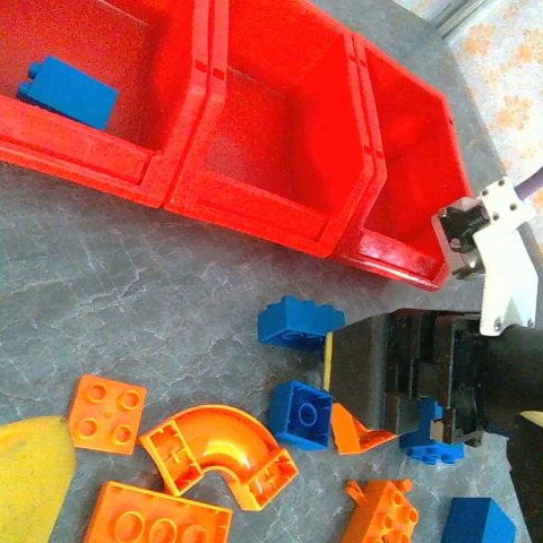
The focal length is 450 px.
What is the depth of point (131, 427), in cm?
21.1
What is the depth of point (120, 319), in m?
0.237
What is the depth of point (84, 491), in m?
0.198
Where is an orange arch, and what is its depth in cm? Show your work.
Position in the image: (222, 453)
Opposite edges: (177, 414), (260, 508)
Size in pixels = √((260 - 177)² + (508 - 414)²) = 125 px
True size ≈ 6.4 cm
Distance = focal length × true size / size in pixels = 450 × 6.4 / 125 = 23.0 cm
